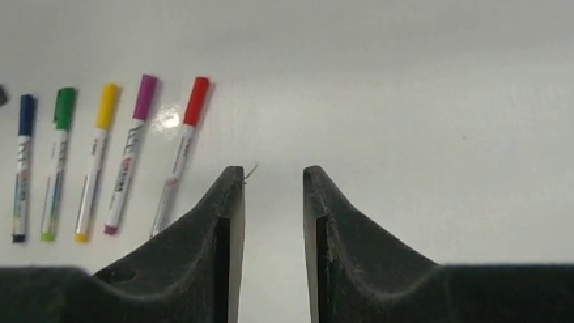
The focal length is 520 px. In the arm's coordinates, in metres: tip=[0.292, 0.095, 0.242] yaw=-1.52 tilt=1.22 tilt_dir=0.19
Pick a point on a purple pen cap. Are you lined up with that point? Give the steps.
Purple pen cap: pixel (147, 83)
Spot straight below the gripper: (399, 236)
Gap right in the image: about -0.204 m
Gap up in the image: about 0.138 m
Image right, in the arm's axes = (cos(yaw), sin(yaw)) = (cos(-1.52), sin(-1.52)) = (0.051, -0.999)
Image up, in the arm's axes = (-sin(yaw), cos(yaw)) = (0.999, 0.051)
Move = gap right * image right + gap up * image up = -0.204 * (0.051, -0.999) + 0.138 * (0.999, 0.051) = (0.127, 0.211) m
Goal = tip + move = (0.292, 0.095) + (0.127, 0.211) = (0.419, 0.306) m
Distance to move = sqrt(0.127^2 + 0.211^2) = 0.246 m
Lined up (within 0.02 m)? 0.246 >= 0.02, so no
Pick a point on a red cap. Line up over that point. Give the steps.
Red cap: pixel (203, 83)
Spot straight below the gripper: (399, 236)
Gap right in the image: about -0.150 m
Gap up in the image: about 0.130 m
Image right, in the arm's axes = (cos(yaw), sin(yaw)) = (cos(-1.52), sin(-1.52)) = (0.051, -0.999)
Image up, in the arm's axes = (-sin(yaw), cos(yaw)) = (0.999, 0.051)
Move = gap right * image right + gap up * image up = -0.150 * (0.051, -0.999) + 0.130 * (0.999, 0.051) = (0.122, 0.156) m
Goal = tip + move = (0.292, 0.095) + (0.122, 0.156) = (0.414, 0.251) m
Distance to move = sqrt(0.122^2 + 0.156^2) = 0.198 m
Lined up before the move (within 0.02 m)? 0.198 >= 0.02, so no
